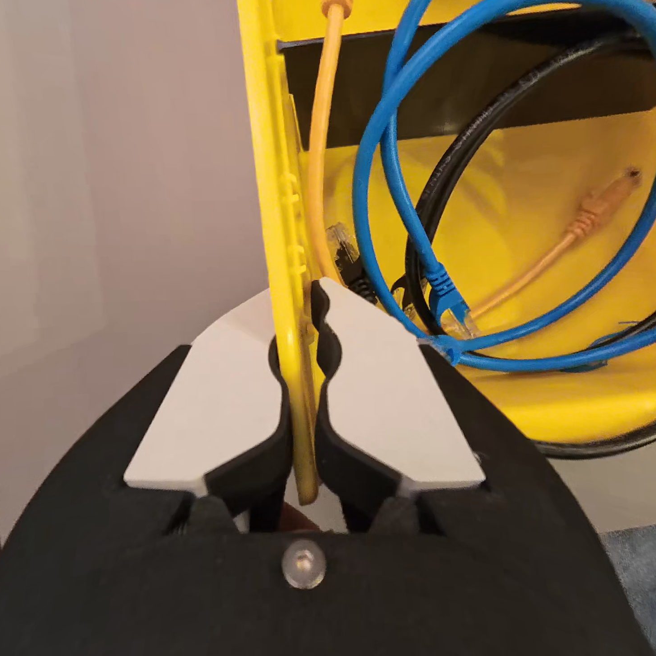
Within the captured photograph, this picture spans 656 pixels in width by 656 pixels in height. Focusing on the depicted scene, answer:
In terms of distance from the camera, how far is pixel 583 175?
198 mm

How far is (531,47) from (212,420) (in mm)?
179

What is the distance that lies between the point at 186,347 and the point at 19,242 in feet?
0.545

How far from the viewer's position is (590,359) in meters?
0.168

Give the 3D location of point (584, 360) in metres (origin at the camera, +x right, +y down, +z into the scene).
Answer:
(0.113, 0.014, 0.169)

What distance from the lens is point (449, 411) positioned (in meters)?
0.078

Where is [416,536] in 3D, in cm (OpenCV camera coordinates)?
(1.2, 3.0, 5.5)

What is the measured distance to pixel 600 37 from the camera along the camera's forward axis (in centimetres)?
13.5

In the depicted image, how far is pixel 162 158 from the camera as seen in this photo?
0.612 feet

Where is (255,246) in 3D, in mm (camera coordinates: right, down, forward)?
(-40, -45, 191)

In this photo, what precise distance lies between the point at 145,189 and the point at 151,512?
7.06 inches

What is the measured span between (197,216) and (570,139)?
203 millimetres

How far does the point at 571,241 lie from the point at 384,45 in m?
0.135

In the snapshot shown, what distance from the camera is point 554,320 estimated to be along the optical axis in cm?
18.0

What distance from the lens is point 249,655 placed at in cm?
4.3

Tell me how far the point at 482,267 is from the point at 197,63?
0.623ft

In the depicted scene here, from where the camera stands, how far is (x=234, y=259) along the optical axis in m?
0.190

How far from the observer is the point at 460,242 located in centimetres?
19.6
